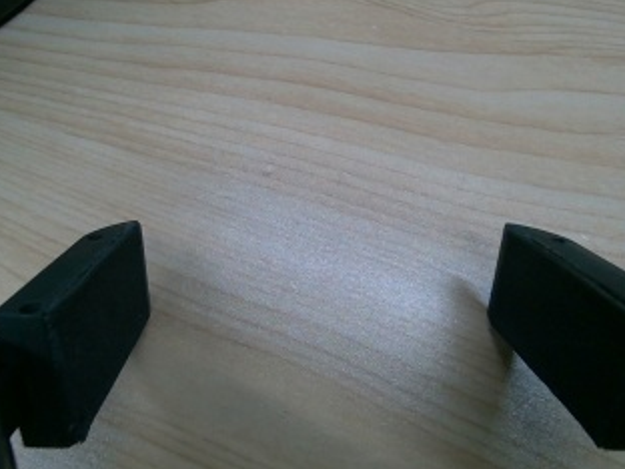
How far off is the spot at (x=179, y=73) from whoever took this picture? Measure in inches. about 5.2 in
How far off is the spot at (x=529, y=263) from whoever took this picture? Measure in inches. about 3.2 in
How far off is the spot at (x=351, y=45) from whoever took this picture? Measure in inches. about 5.6 in
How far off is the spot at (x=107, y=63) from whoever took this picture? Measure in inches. about 5.2 in
